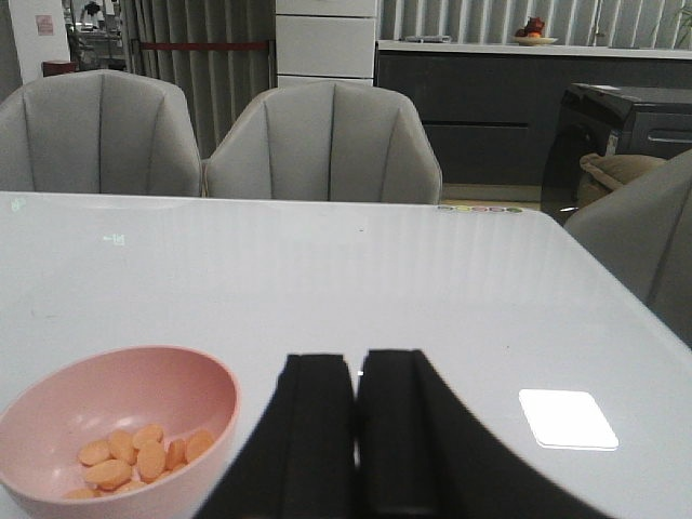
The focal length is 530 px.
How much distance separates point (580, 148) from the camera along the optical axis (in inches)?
74.75

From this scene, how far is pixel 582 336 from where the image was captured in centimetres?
51.5

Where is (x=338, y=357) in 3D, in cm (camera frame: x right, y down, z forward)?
(-0.1, 2.7, 12.8)

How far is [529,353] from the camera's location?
486 millimetres

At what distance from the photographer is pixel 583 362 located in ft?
1.562

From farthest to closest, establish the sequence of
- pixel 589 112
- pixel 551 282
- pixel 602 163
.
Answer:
pixel 589 112 > pixel 602 163 > pixel 551 282

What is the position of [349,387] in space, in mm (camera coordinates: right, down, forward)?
(1, 30, 115)

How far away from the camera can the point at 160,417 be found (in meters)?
0.370

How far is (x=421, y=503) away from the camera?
83 mm

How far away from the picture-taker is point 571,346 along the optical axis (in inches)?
19.69

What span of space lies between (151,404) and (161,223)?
17.51 inches

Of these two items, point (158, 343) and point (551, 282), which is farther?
point (551, 282)

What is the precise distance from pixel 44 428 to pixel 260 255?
14.50 inches

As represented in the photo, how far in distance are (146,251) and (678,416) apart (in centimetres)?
58.3

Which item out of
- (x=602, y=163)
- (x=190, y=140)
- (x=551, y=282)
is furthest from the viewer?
(x=602, y=163)

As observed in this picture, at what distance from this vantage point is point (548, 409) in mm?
415

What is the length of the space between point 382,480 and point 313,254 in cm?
59.2

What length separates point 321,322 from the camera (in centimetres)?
52.4

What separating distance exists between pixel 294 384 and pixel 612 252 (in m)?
0.768

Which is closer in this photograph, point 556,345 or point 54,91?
point 556,345

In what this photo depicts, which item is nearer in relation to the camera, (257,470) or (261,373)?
(257,470)

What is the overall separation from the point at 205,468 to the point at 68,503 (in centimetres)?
6.5

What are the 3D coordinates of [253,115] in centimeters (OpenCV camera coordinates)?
(-18.9, -27.8, 112.5)
